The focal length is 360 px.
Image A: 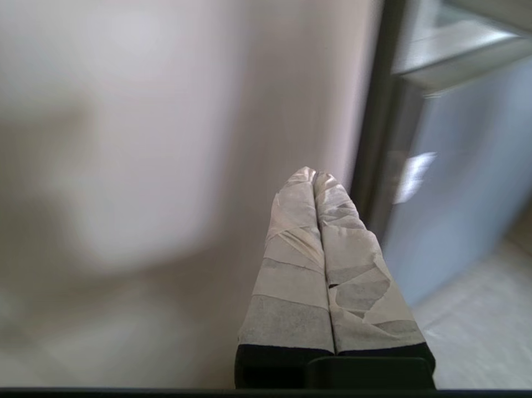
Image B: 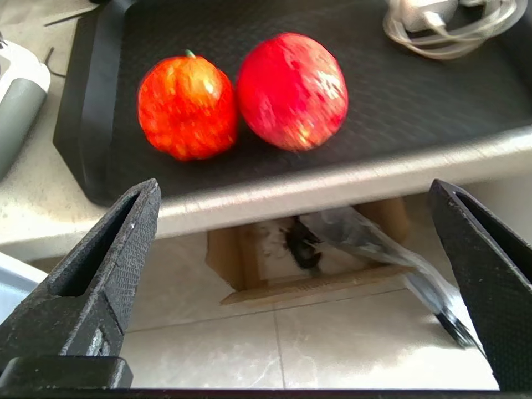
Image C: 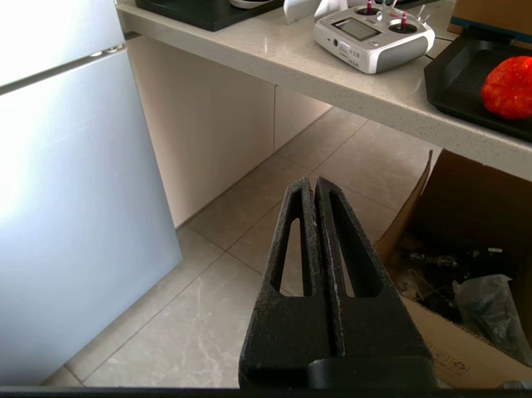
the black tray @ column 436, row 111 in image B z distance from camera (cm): 29
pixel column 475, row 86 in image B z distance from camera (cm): 30
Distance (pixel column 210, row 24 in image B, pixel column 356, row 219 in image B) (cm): 57
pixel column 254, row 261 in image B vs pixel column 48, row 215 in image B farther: pixel column 254, row 261 in image B
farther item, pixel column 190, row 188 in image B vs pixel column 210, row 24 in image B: pixel column 210, row 24 in image B
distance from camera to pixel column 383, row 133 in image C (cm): 188
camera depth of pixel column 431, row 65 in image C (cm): 53
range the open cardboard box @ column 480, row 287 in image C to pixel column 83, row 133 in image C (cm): 99
